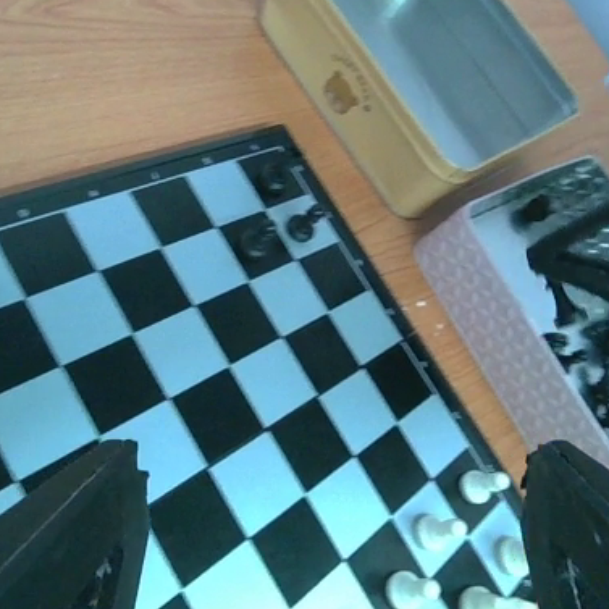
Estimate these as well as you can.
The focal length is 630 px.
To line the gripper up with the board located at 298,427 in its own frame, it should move 17 mm to the left and 120 mm down.
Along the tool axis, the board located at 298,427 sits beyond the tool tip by 154 mm.
